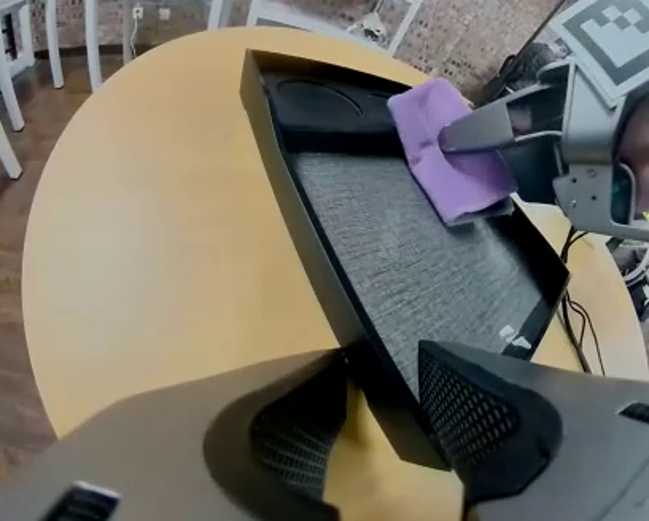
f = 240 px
### Compared with the spot at pixel (325, 133), is the tray at (388, 233) farther from the camera? Yes or no?
no

### Compared with the spot at pixel (414, 292), is the spot at pixel (248, 107) farther from the camera? Yes or no?
yes

### Compared with the spot at pixel (415, 322), is the spot at pixel (490, 160) farther from the camera? Yes or no?
yes

### Compared with the spot at pixel (505, 88), is the spot at pixel (190, 59) farther from the camera? Yes or no?
no

### I need the actual distance from the tray at (388, 233) to the spot at pixel (490, 160), not the on-screen one.
114 millimeters or so.

### Determine the distance from the spot at pixel (505, 88) to the spot at pixel (248, 107).
Roughly 2581 millimeters.

### Any idea how far the spot at pixel (325, 133) is from the spot at pixel (415, 322)?
My estimate is 148 millimeters.

